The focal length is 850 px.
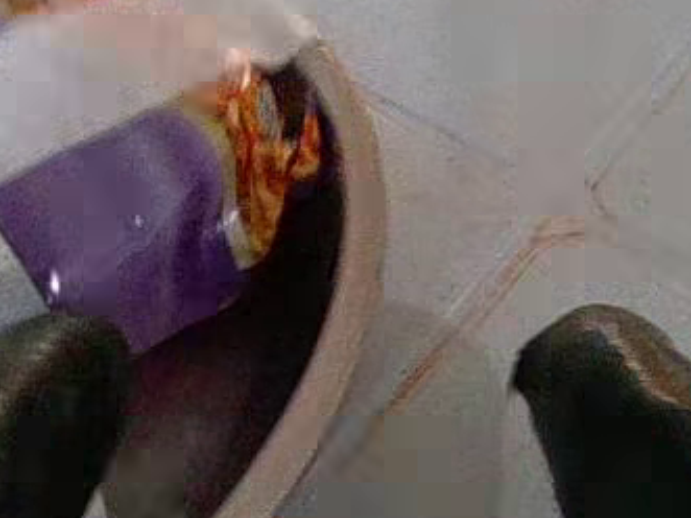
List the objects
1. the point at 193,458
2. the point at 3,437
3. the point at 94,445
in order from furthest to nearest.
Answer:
the point at 193,458
the point at 94,445
the point at 3,437

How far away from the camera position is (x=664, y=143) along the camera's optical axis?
16.6 centimetres

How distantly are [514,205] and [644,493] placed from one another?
0.084m

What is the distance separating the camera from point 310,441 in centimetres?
9.0

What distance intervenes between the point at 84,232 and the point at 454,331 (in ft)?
0.193

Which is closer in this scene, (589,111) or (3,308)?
(3,308)

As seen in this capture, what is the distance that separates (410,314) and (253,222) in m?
0.031

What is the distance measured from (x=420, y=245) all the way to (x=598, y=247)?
0.095 feet

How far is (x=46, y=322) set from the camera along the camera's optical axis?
93 mm

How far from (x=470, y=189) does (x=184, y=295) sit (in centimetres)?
6.3

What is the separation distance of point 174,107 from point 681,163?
0.306 feet

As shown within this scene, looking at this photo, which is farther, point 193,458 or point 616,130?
point 616,130

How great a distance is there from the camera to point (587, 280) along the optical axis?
0.141m

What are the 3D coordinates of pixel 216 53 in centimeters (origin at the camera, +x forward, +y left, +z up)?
(13.1, 2.0, 3.2)

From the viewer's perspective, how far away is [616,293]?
5.47 inches

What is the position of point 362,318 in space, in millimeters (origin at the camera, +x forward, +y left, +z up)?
(104, -2, -7)

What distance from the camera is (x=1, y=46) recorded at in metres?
0.130

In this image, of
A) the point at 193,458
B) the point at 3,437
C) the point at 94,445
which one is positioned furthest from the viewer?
the point at 193,458

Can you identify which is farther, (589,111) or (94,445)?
(589,111)

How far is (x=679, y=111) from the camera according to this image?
17.3 centimetres

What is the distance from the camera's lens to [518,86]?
184 mm

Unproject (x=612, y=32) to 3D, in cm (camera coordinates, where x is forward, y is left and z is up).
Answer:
(19.6, -5.8, 4.9)

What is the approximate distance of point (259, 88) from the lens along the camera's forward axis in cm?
12.9
